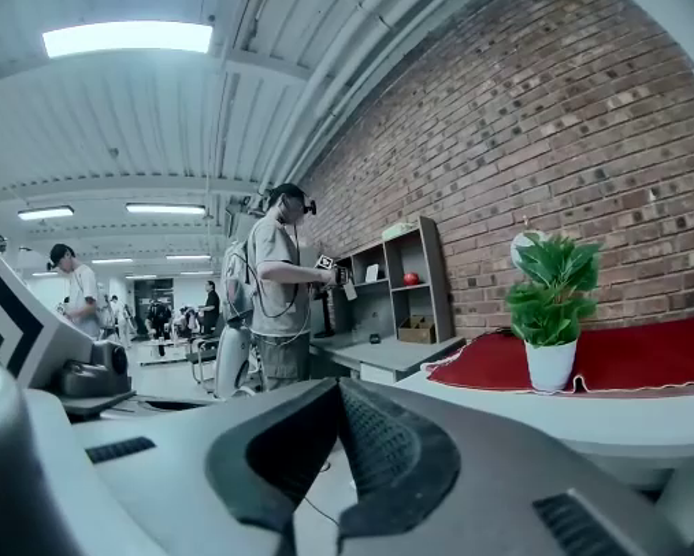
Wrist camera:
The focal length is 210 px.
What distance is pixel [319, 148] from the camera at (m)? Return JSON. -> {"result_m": 1.94}
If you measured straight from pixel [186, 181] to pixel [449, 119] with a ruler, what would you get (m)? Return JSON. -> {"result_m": 3.23}
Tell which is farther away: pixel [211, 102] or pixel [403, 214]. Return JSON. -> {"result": "pixel [211, 102]"}
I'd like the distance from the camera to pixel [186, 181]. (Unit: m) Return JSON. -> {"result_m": 2.33}
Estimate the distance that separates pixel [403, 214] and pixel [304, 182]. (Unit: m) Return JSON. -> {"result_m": 1.64}
